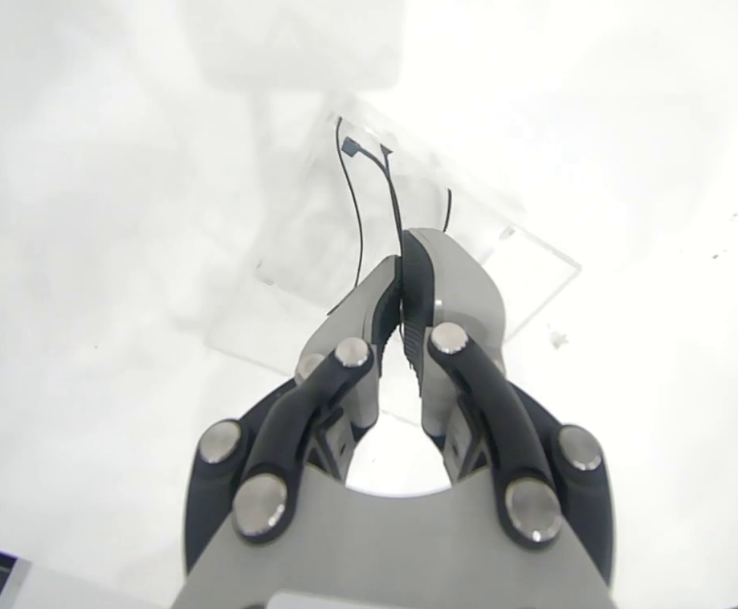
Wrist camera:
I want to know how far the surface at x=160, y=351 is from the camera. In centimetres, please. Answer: The surface at x=160, y=351 sits about 18.9 centimetres away.
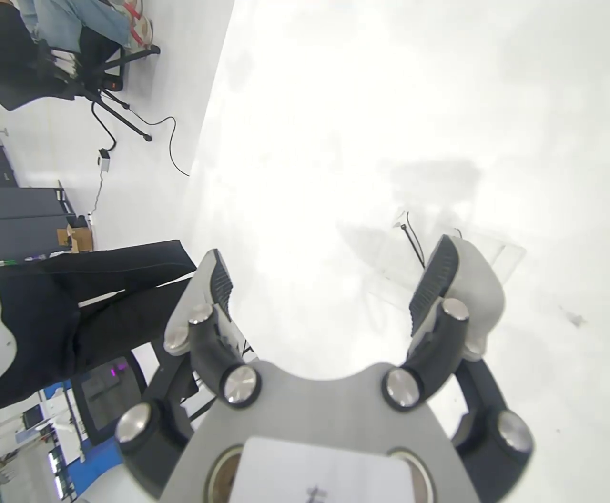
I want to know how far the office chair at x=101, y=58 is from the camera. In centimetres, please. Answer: The office chair at x=101, y=58 sits about 144.9 centimetres away.
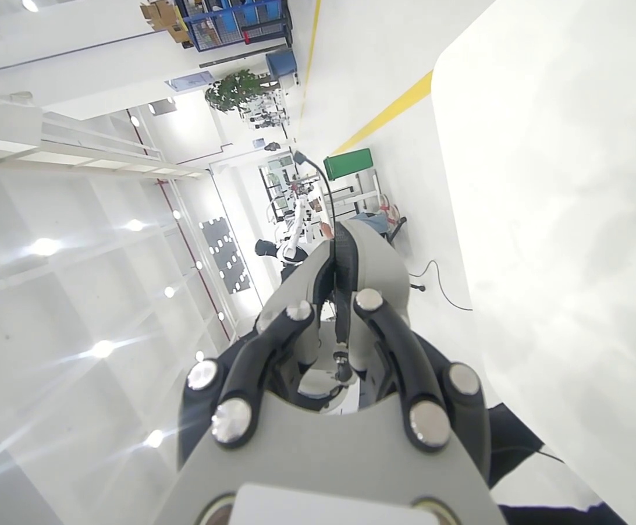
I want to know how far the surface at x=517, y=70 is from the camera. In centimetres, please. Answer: The surface at x=517, y=70 sits about 23.4 centimetres away.
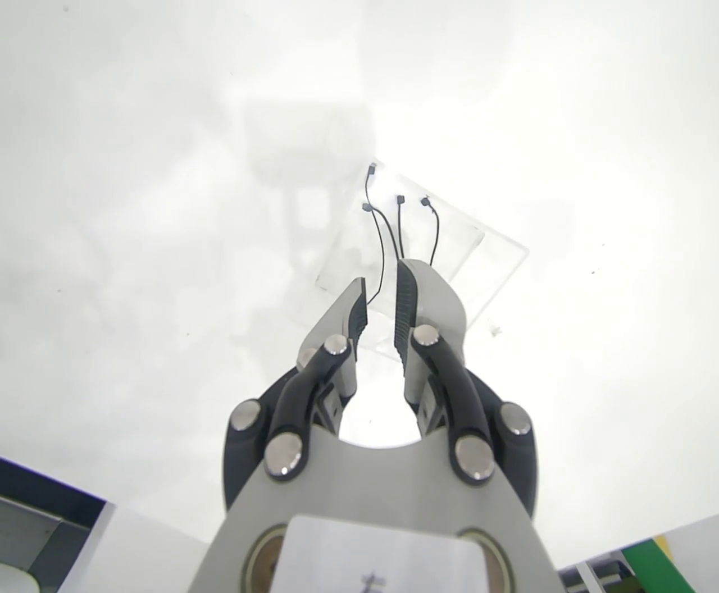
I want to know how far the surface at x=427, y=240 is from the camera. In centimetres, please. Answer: The surface at x=427, y=240 sits about 16.3 centimetres away.
